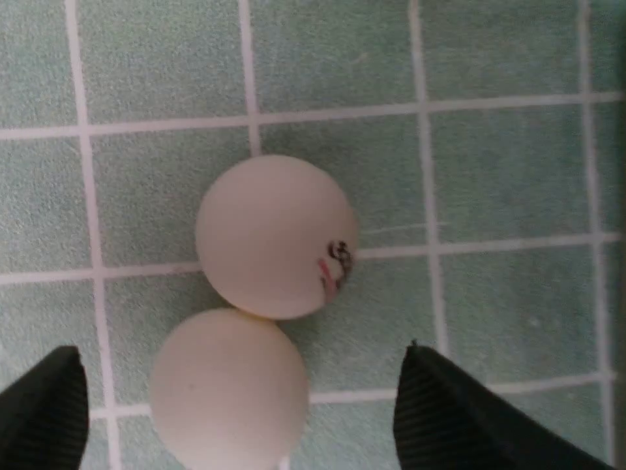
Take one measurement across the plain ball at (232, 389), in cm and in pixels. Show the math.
Real size ≈ 3.9 cm
Endpoints: (149, 389), (308, 389)
Apparent size = 308 − 149 = 159 px
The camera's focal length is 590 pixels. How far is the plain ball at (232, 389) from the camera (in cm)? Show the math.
Depth = focal length × real size / apparent size = 590 × 3.9 / 159 = 14.5 cm
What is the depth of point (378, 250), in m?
0.167
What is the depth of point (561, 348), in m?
0.169
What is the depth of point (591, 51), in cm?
16.7
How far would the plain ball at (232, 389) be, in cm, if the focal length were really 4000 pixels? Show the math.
Depth = focal length × real size / apparent size = 4000 × 3.9 / 159 = 98.1 cm
